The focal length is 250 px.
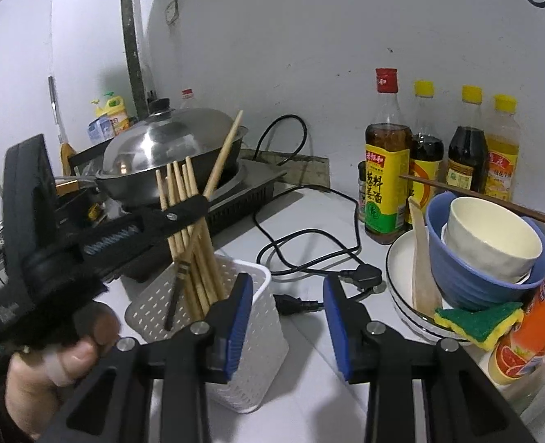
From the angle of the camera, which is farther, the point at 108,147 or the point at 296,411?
the point at 108,147

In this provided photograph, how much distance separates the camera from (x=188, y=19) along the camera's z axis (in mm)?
603

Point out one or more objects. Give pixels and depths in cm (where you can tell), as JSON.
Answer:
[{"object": "black power cord", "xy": [302, 243]}, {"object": "lidded wok", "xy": [172, 149], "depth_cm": 36.6}, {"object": "sponge", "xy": [478, 321], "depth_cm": 14.7}, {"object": "white perforated holder", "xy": [253, 333], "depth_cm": 17.6}]

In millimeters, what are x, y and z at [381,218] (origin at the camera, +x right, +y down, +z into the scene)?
(163, -3, 349)

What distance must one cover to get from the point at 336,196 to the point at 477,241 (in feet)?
1.256

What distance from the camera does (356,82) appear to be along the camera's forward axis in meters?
0.393

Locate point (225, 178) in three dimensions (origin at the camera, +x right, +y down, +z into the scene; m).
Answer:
(-0.087, -0.078, 0.453)

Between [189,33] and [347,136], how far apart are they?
65.1 centimetres

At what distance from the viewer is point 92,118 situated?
2.902ft

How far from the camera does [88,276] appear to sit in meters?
0.092

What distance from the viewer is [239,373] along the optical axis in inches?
6.44

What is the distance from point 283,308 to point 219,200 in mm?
218

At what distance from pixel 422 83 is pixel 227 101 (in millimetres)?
551

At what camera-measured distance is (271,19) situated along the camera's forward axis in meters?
0.431

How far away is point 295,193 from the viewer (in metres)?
0.578

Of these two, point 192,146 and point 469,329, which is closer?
point 469,329

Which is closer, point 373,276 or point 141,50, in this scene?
point 373,276

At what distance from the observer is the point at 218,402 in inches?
7.88
